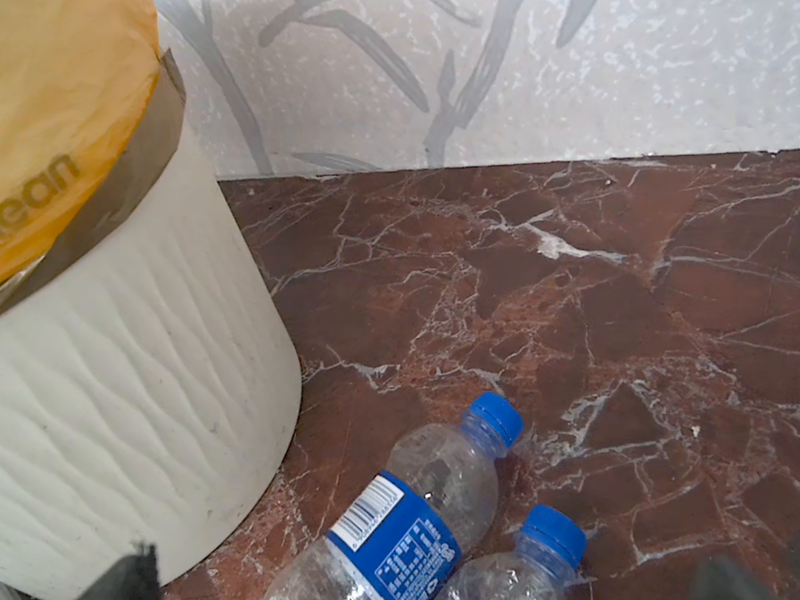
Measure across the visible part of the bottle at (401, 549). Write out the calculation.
Physical size ≈ 5.5 cm
Opposite edges: (347, 510), (445, 580)
Size in pixels = √((445 − 347)² + (580 − 510)²) = 120 px
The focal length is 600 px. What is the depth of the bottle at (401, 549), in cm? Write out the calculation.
Depth = focal length × physical size / size in pixels = 600 × 5.5 / 120 = 27.5 cm
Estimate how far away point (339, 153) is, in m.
0.633
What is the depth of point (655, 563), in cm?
29.5
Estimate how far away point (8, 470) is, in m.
0.256
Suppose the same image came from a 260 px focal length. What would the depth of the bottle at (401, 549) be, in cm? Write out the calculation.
Depth = focal length × physical size / size in pixels = 260 × 5.5 / 120 = 11.9 cm
